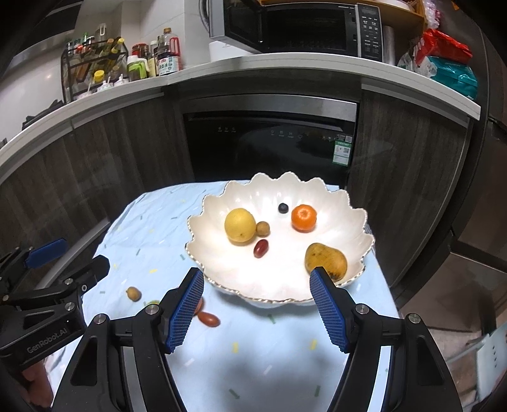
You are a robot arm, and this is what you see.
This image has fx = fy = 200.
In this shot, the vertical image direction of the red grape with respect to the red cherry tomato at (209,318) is up.
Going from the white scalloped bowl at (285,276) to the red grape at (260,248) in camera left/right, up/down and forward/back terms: 36 mm to the left, 39 mm up and 27 mm forward.
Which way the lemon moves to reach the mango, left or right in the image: right.
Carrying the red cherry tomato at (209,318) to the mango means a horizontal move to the right in the frame.
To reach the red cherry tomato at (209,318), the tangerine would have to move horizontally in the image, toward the left.
